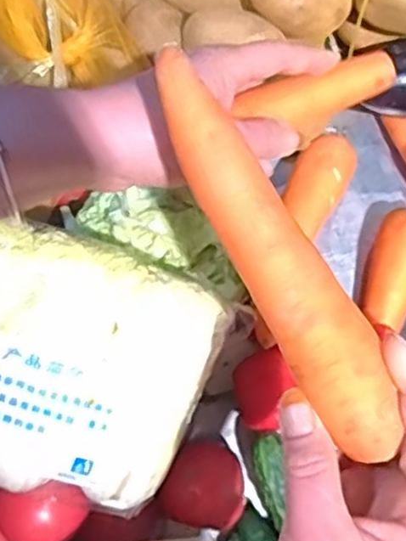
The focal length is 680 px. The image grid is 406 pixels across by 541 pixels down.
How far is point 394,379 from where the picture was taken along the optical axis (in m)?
0.278

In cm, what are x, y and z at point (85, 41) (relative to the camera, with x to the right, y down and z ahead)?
(-7.8, -15.3, 45.3)

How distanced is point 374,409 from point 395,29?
32.3 centimetres

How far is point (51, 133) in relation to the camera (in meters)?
0.305

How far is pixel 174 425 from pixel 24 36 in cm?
27.5

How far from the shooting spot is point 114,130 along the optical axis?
1.023ft

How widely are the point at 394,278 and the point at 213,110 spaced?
26.9 cm

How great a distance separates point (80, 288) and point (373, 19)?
0.289 meters

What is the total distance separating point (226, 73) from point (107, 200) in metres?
0.153

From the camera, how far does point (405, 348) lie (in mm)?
276

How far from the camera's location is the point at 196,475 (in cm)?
47.1

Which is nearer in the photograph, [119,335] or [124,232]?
[119,335]

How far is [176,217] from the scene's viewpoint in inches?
17.04

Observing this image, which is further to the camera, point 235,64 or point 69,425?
point 69,425

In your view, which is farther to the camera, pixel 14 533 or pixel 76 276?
pixel 14 533

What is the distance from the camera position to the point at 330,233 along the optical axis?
21.39 inches

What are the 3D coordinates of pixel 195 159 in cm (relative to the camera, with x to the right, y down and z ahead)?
(-0.3, -4.5, 27.4)

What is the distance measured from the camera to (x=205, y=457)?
1.587ft

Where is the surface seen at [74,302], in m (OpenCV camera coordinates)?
(-0.073, 0.018, 0.388)

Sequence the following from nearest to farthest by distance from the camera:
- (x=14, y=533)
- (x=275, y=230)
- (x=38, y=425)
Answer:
(x=275, y=230)
(x=38, y=425)
(x=14, y=533)

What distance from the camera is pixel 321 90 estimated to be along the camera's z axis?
398 millimetres

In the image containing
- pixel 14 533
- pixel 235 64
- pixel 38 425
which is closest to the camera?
pixel 235 64

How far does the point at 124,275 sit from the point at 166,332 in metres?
0.041
